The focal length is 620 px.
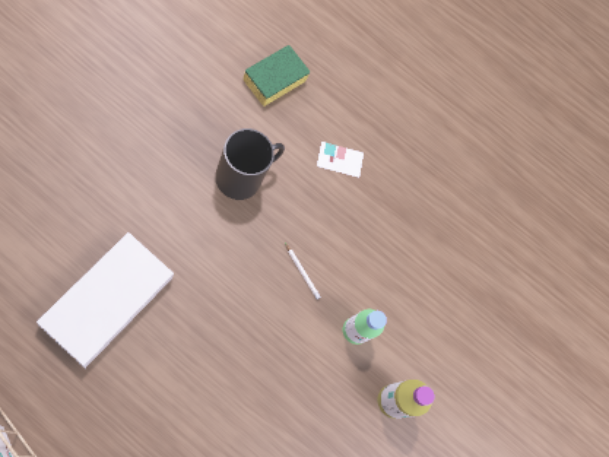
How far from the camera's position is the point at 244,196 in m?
1.162

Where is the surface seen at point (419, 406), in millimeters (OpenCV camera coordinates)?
(184, 288, 1023)

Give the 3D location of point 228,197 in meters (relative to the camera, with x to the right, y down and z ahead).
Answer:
(-0.143, -0.057, 1.170)

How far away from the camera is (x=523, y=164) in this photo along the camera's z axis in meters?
1.370

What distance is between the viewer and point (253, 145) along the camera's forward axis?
114.9 cm

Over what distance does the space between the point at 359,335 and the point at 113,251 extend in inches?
17.62

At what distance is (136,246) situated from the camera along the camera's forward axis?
1054mm

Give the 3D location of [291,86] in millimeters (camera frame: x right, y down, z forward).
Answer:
(-30, -274, 1266)

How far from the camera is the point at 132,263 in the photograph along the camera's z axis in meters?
1.041

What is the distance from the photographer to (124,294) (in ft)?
3.346

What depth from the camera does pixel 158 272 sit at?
1.049m

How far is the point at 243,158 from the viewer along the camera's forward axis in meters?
1.201

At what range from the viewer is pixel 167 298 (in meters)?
1.073
